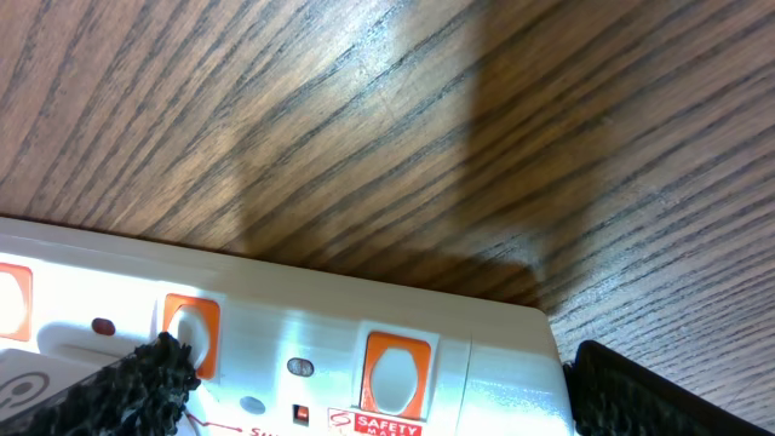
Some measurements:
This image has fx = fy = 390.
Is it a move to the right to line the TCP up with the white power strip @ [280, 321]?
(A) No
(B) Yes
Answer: A
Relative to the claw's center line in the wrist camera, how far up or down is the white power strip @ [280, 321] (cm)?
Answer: Up: 1.0 centimeters.
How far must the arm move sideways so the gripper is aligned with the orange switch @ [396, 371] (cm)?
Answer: Right: 0.3 centimeters.
